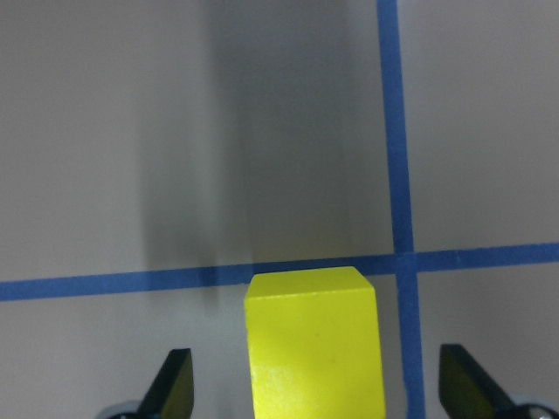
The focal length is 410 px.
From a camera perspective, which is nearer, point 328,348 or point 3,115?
point 328,348

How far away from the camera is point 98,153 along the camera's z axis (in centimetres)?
21.0

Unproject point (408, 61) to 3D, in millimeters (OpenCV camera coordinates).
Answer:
(61, -74, 204)

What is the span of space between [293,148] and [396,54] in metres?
0.07

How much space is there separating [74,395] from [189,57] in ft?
0.62

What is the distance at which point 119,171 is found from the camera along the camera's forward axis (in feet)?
0.69

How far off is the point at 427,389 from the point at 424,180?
0.363 feet

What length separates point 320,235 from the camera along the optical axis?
0.693 feet

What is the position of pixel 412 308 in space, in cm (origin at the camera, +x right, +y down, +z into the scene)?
(6.5, 5.2, 21.2)

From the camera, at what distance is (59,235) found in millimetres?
214

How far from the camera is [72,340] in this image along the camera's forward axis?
0.22 metres

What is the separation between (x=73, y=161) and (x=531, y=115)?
0.768ft

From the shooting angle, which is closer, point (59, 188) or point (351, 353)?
point (351, 353)

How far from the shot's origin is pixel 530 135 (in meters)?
0.20

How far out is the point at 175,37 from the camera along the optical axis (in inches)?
8.07

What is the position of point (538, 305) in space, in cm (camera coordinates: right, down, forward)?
(13.0, 5.0, 21.1)

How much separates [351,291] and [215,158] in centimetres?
9.7

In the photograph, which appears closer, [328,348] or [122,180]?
[328,348]

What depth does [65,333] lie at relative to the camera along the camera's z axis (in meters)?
0.22

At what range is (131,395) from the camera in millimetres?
221

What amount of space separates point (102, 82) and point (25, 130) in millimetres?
47
